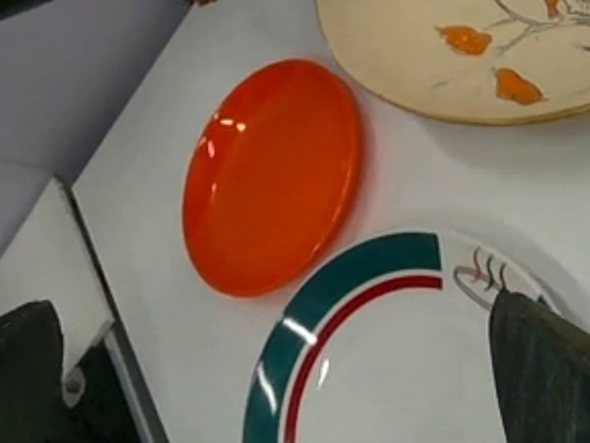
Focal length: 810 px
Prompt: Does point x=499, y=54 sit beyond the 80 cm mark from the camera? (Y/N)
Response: N

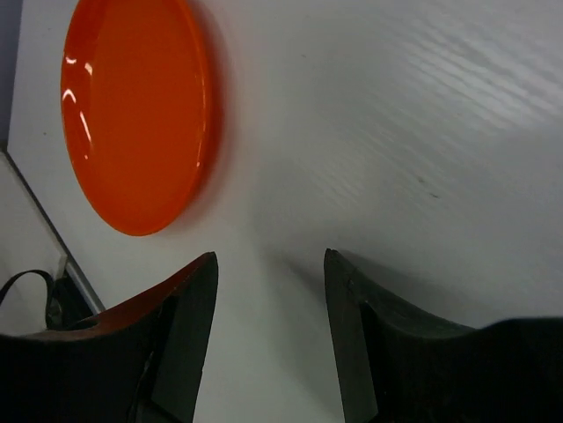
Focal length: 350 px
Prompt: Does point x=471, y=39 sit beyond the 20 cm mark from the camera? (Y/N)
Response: N

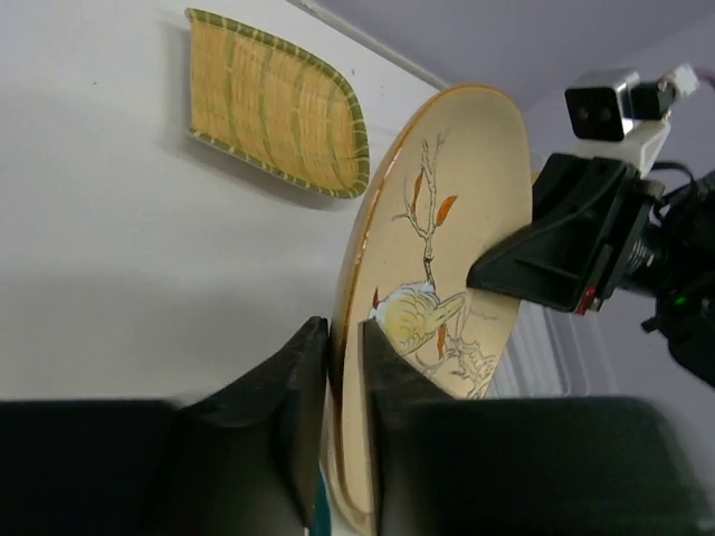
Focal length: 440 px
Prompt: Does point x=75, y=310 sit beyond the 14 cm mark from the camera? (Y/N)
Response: Y

